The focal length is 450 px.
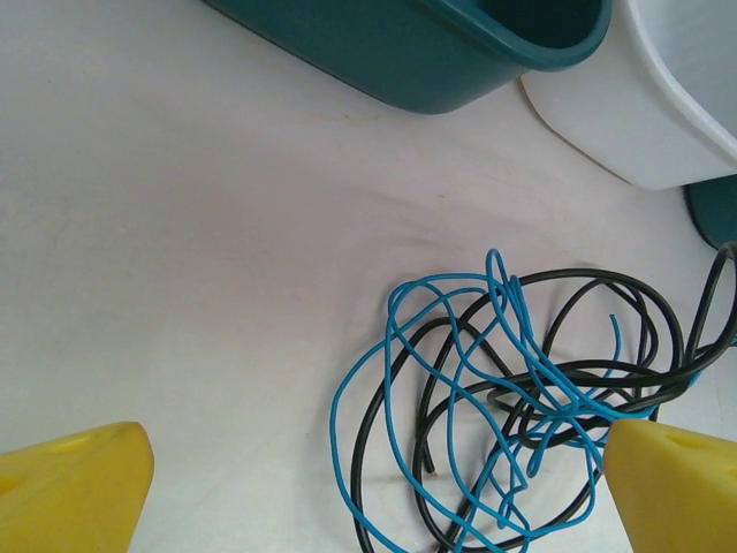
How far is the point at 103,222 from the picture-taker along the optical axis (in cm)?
12.6

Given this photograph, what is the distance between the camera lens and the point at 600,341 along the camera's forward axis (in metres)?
0.234

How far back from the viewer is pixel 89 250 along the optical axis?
12.3 cm

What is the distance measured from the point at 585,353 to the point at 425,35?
0.562ft

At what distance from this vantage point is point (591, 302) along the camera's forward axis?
0.770 ft

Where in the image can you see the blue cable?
(334,416)

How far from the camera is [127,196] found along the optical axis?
0.130m

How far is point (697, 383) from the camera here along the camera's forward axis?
0.916 feet

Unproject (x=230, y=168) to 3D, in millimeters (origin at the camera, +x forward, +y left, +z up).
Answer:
(147, 45, 35)

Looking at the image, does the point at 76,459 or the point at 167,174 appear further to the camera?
the point at 167,174

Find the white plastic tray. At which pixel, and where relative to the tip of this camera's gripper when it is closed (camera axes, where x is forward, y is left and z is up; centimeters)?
[668, 104], offset (9.2, -12.3, 10.6)

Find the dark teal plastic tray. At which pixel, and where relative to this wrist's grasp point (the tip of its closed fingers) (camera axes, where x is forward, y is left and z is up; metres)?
(461,46), offset (0.040, -0.026, 0.103)

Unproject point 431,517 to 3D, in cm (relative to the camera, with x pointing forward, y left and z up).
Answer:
(16.3, -2.2, -8.8)

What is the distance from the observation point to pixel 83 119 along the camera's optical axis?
12.7 cm

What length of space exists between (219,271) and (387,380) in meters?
0.066

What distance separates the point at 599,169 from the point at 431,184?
127 mm

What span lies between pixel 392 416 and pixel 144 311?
9.1cm

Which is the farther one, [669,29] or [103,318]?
[669,29]

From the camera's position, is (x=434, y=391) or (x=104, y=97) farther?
(x=434, y=391)

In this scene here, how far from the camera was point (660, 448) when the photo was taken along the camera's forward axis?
0.252 ft
